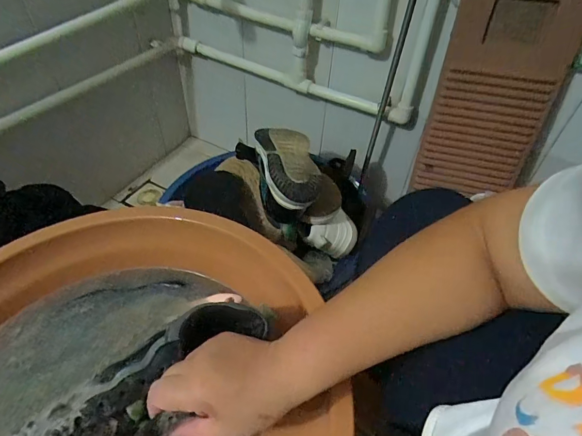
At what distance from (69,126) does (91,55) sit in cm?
23.6

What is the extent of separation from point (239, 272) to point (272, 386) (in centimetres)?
24.7

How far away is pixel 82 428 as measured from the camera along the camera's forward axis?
29.1cm

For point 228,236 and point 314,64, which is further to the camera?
point 314,64

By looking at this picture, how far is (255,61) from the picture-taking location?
97.0 centimetres

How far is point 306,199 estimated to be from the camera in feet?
2.042

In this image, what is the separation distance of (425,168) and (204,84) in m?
0.701

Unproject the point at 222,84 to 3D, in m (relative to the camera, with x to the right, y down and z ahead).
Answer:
(-0.200, -0.392, 1.112)

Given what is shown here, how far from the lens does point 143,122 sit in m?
1.248

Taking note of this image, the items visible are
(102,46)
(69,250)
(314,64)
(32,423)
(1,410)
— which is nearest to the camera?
(32,423)

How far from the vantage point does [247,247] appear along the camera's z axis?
49.7cm

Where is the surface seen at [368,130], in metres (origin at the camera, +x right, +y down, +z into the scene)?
(0.222, -0.251, 1.083)

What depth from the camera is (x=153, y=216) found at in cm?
52.6

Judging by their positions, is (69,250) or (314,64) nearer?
(69,250)

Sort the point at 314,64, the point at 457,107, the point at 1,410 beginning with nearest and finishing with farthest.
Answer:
the point at 1,410 < the point at 457,107 < the point at 314,64

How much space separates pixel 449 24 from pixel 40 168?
121.6 cm

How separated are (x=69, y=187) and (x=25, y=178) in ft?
0.407

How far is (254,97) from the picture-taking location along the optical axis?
111.0 centimetres

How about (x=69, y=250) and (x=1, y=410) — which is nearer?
(x=1, y=410)

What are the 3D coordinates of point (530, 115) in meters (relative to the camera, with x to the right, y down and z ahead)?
(0.444, -0.190, 0.704)

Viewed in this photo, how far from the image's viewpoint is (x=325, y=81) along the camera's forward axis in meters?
0.995

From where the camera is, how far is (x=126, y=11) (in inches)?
39.48

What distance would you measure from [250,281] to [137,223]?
17.7cm
